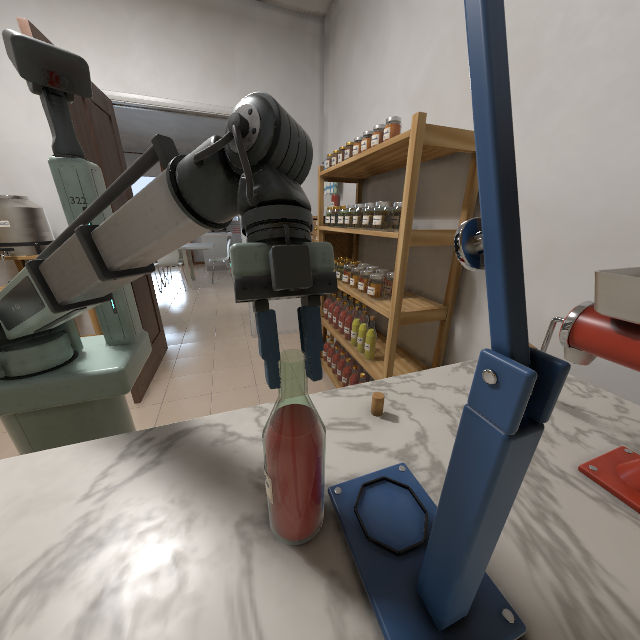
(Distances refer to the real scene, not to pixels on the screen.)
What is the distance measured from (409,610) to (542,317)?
3.134ft

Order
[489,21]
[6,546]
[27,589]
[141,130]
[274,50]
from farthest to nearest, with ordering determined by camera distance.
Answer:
[141,130]
[274,50]
[6,546]
[27,589]
[489,21]

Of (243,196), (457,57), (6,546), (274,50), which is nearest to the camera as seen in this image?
(243,196)

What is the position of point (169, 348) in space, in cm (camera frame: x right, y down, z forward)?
(-154.1, 29.2, 264.5)

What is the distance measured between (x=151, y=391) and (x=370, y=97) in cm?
257.5

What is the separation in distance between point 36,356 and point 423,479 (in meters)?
0.92

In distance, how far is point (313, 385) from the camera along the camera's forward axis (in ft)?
6.83

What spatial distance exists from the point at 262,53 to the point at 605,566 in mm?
3112

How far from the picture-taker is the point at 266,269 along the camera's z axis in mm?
227

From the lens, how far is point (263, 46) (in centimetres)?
206.6

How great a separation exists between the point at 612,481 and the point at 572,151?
0.87 m

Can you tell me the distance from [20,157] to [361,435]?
9.612ft

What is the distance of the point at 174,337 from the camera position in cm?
289.1

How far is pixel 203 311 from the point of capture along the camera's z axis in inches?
145.99

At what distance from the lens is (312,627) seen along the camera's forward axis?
24.8cm

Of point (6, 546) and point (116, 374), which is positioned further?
point (116, 374)

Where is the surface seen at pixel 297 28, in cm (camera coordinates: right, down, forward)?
(-18.3, -236.6, 209.8)

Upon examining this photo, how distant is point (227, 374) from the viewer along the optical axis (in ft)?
7.27

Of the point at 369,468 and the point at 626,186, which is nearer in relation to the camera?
the point at 369,468

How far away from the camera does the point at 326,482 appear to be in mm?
385

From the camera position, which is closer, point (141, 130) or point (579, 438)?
point (579, 438)

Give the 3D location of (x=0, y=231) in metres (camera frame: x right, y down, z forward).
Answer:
(-2.038, -0.565, 1.649)

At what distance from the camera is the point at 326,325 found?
1952mm
